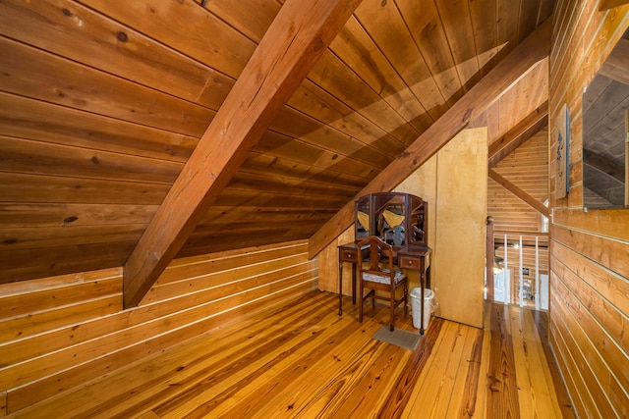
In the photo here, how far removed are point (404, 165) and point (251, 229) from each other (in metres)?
1.68

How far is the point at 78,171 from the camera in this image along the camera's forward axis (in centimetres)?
116

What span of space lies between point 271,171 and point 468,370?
2022mm

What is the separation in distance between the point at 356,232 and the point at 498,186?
14.6ft

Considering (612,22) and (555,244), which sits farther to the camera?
(555,244)

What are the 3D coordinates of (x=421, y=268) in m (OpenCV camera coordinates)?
(0.98, 0.54, 2.43)

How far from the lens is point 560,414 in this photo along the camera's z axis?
150cm

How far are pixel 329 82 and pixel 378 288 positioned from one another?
190 cm

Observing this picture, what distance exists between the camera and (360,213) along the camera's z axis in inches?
121

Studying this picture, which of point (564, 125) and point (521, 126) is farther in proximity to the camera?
point (521, 126)

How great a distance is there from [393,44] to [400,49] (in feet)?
0.25

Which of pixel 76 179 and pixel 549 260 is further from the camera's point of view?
pixel 549 260

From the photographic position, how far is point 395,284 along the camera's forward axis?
2.53 m

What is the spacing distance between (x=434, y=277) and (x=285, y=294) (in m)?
1.72

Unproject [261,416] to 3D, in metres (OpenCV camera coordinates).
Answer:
(-0.30, 1.18, 1.50)

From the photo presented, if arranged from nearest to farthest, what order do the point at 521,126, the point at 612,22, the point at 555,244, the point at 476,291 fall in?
the point at 612,22
the point at 555,244
the point at 476,291
the point at 521,126

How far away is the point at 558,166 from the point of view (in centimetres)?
178

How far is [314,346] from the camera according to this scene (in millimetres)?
2230

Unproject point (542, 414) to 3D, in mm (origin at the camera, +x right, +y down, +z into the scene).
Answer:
(1292, 1166, 1500)

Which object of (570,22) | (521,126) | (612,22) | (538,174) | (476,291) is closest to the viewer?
(612,22)

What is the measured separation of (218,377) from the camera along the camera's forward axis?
6.04 feet

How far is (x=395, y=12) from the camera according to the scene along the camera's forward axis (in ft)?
4.21

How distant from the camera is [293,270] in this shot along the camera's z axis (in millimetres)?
3377
